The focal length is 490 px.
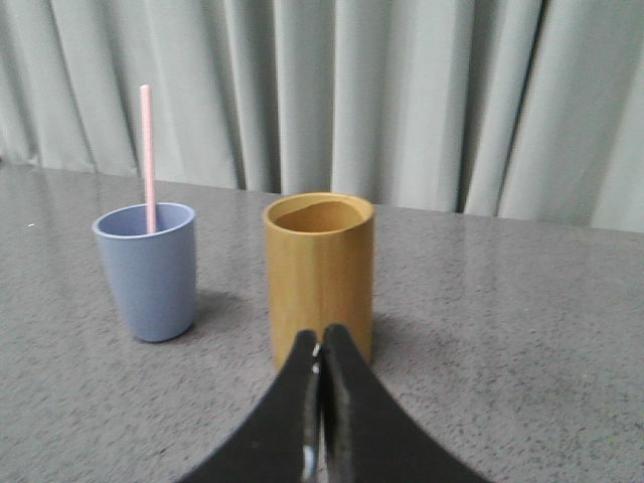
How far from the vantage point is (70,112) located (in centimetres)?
87.9

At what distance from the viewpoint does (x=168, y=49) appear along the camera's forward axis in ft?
2.482

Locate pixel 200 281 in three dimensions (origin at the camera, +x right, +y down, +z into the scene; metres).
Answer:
(-0.127, 0.055, 0.531)

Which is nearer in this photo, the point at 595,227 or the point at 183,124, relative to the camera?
the point at 595,227

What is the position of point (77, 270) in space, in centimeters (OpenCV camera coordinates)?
(-27.2, 4.6, 56.4)

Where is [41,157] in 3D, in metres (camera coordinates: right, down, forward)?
(-0.535, -0.140, 0.966)

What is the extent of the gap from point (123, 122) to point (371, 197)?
45.0cm

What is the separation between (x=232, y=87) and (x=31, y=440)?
57.7 cm

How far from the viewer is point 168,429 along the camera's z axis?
338 millimetres

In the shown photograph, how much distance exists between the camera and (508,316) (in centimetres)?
45.6

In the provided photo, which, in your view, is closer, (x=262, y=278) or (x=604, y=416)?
(x=604, y=416)

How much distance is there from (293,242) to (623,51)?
506 mm

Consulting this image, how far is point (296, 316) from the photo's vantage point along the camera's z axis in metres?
0.342

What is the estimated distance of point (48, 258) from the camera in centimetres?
59.4

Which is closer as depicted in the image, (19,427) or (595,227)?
(19,427)

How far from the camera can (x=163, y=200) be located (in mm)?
773

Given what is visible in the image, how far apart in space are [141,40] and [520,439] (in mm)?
759

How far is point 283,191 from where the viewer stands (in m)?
0.809

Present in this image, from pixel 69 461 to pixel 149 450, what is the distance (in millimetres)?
49

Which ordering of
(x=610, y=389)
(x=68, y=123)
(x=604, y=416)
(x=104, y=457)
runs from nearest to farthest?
(x=104, y=457), (x=604, y=416), (x=610, y=389), (x=68, y=123)

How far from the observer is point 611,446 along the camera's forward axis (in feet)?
1.041

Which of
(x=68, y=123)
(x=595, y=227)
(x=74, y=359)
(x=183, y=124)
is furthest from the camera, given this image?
(x=68, y=123)

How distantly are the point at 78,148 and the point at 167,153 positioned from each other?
0.188 meters
